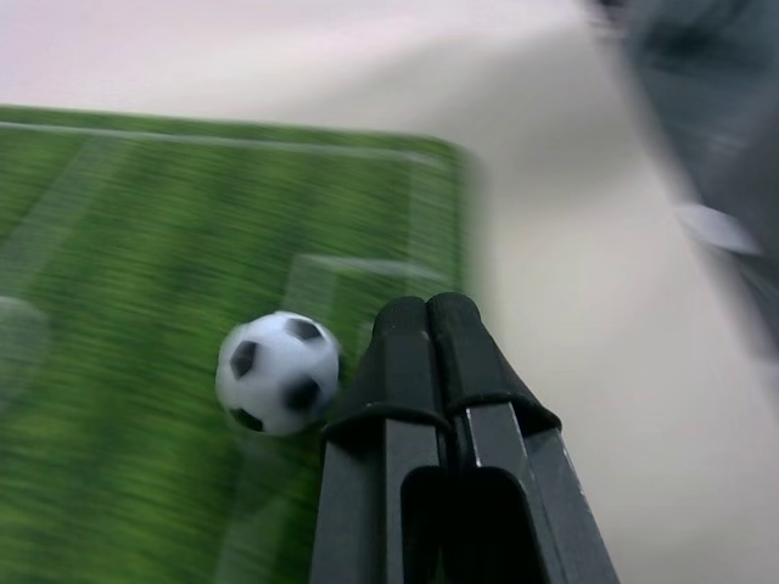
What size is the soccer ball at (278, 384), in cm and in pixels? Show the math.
True size ≈ 2.4 cm
Edge pixels: (278, 312), (278, 434)
Size in pixels = 434 − 312 = 122 px
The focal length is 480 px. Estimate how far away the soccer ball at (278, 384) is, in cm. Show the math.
Depth = focal length × true size / size in pixels = 480 × 2.4 / 122 = 9.4 cm
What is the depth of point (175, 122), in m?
0.172
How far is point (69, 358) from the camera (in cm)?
11.1
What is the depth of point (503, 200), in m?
0.148
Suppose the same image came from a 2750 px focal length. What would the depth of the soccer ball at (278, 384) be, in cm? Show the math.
Depth = focal length × true size / size in pixels = 2750 × 2.4 / 122 = 54.1 cm
